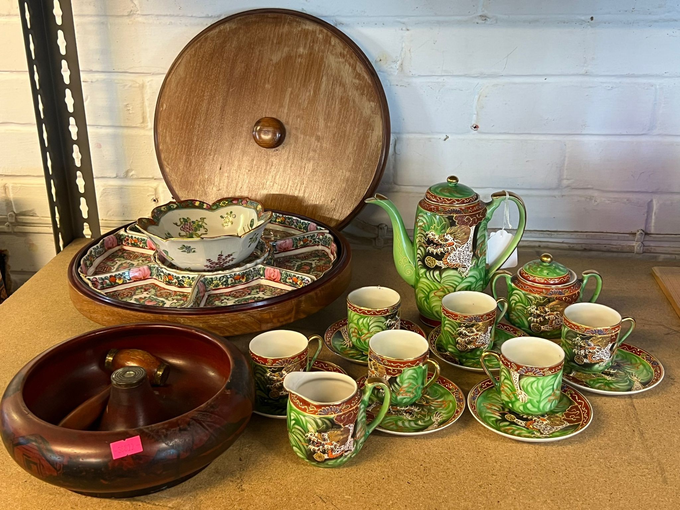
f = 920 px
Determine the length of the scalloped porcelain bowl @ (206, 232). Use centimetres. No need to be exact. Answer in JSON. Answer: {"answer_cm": 18}
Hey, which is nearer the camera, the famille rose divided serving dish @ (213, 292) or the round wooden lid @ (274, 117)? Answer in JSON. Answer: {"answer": "famille rose divided serving dish"}
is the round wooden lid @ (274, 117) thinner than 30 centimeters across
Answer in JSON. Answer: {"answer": false}
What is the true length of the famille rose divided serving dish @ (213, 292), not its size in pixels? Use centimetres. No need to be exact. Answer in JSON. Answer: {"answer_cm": 37}
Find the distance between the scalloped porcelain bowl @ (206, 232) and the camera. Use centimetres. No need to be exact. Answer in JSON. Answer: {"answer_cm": 136}
